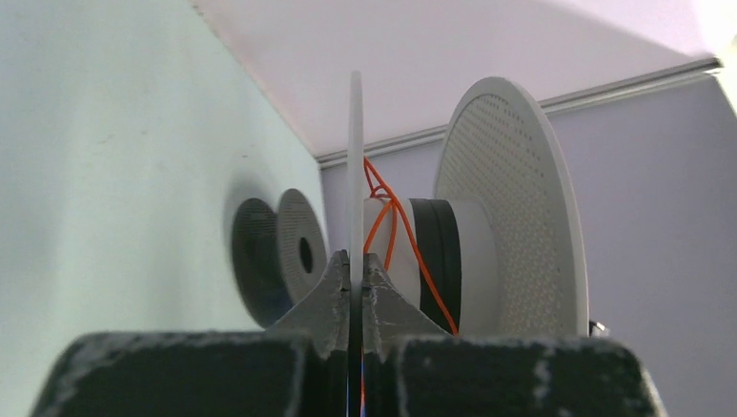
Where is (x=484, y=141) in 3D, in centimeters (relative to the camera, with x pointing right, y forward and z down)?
(5.4, 19.0, -3.1)

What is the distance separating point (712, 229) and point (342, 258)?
979 millimetres

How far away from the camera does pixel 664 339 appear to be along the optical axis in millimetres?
784

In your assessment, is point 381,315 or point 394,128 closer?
point 381,315

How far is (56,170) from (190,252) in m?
0.162

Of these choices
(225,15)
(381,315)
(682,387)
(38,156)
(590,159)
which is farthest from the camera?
(590,159)

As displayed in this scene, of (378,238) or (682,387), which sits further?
(682,387)

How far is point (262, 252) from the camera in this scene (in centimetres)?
52.3

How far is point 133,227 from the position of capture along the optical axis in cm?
36.0

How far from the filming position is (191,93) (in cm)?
50.4

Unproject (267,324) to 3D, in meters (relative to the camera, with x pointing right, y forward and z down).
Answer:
(-0.136, 0.548, 0.156)

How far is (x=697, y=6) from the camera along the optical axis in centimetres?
75.5

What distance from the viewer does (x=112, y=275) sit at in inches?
12.86

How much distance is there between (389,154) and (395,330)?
0.990 meters

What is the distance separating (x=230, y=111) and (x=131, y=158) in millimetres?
244

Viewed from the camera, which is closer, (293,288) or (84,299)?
(84,299)

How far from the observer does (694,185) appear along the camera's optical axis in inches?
33.61

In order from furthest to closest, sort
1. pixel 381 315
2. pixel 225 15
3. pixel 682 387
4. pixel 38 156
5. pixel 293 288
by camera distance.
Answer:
pixel 682 387, pixel 225 15, pixel 293 288, pixel 38 156, pixel 381 315

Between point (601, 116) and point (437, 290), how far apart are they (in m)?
0.951

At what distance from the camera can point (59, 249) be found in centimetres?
28.6

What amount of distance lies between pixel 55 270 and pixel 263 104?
514mm

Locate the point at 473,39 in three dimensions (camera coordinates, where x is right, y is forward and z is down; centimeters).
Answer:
(19.1, 75.0, -30.8)

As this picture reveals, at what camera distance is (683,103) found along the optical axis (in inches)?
35.79
